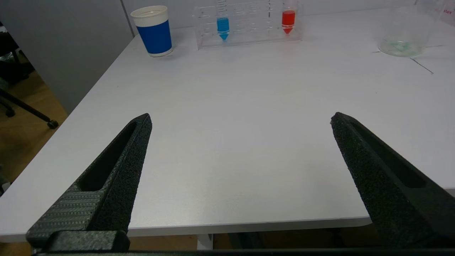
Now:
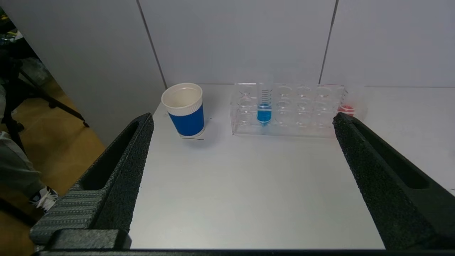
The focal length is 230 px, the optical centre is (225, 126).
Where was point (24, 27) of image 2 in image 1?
out of view
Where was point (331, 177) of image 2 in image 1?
[285, 57]
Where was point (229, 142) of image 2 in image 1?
[196, 53]
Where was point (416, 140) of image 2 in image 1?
[350, 33]
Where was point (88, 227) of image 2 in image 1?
on the gripper
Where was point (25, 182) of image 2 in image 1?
out of view
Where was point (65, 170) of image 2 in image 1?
hidden
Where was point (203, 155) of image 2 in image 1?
[173, 63]
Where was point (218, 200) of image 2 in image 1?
[189, 82]
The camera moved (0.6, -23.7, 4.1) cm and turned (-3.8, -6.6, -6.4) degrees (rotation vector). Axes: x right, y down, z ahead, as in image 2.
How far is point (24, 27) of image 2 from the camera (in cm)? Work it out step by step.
Same point in image 1: out of view, so can't triangulate
Depth ≈ 63.1 cm
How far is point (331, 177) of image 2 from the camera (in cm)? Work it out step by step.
Same point in image 1: (285, 57)
Lens distortion: small
Without the rotation = (285, 57) rotated by (3.8, 6.6, 6.4) degrees = (325, 46)
Parallax in y = 46 - 177 = -131 px
Pixels from centre = 46 - 126 = -80 px
Depth = (focal length × move down - pixels from centre × move ahead) / parallax = (230 × (-23.7) - (-80) × 4.1) / (-131) = (-5451 - (-328)) / (-131) = -5123 / (-131) = 39.1 cm
